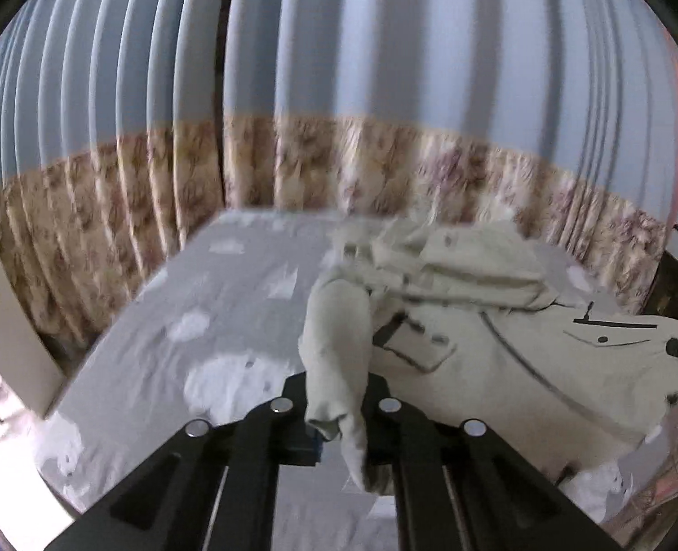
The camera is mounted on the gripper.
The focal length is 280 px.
the surface at (243,212) vs the bed at (225,326) farther	surface at (243,212)
the surface at (474,174) vs the beige hooded jacket at (513,366) farther	surface at (474,174)
the surface at (387,309) vs the surface at (398,52) farther	surface at (398,52)
